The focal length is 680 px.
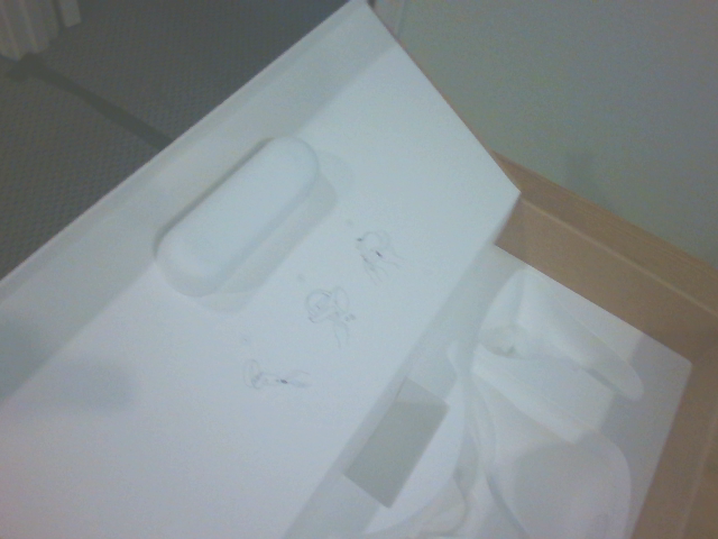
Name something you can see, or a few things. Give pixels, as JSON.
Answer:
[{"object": "small raised oval bump", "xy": [238, 213]}]

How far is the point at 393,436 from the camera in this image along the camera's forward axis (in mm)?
537

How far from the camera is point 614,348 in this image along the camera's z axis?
626mm

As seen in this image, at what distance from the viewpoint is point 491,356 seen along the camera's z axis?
0.594 meters
